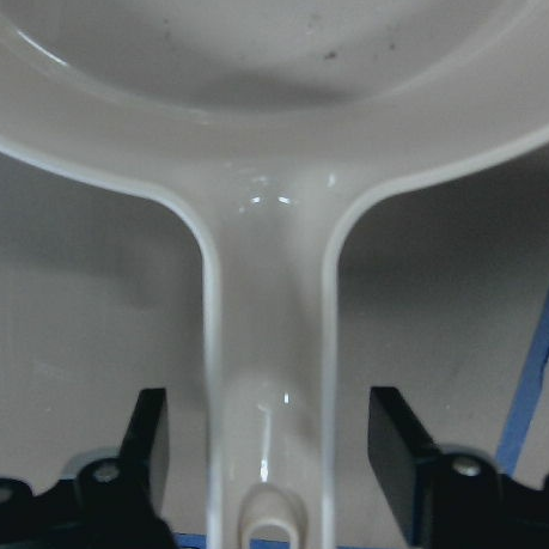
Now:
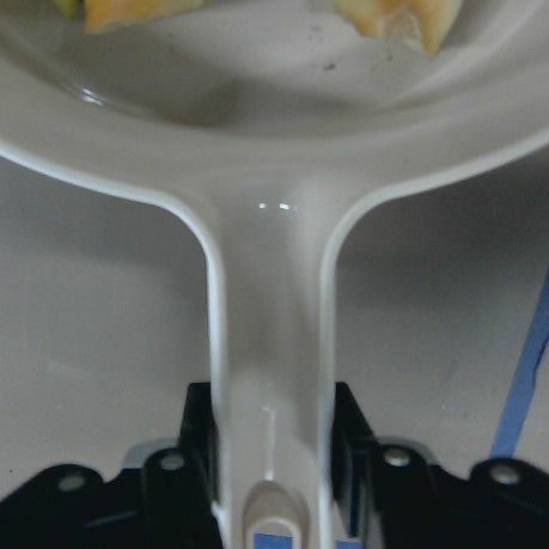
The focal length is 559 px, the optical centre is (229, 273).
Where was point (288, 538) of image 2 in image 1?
[286, 543]
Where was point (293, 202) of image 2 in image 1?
[293, 196]
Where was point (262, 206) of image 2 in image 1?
[260, 199]
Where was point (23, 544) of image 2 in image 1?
on the gripper
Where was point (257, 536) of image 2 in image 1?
[254, 541]
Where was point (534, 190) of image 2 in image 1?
[543, 181]
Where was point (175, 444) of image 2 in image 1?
on the gripper
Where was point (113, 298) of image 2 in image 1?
[103, 296]
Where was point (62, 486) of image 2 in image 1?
on the gripper
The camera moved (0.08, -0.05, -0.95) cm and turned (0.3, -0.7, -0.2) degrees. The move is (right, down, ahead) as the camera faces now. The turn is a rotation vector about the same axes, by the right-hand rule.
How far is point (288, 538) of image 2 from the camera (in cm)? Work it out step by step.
In image 1: (286, 543)
Lens distortion: small
Without the rotation = (286, 543) rotated by (-0.3, 0.7, 0.2) degrees = (292, 547)
Shift in y = 547 − 538 = 9 px, too small to triangulate
Depth ≈ 24.7 cm
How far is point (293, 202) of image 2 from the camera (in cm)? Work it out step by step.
In image 1: (293, 196)
Lens distortion: small
Without the rotation = (293, 196) rotated by (-0.3, 0.7, 0.2) degrees = (300, 199)
Shift in x = 300 − 293 = 7 px, too small to triangulate
Depth ≈ 14.8 cm
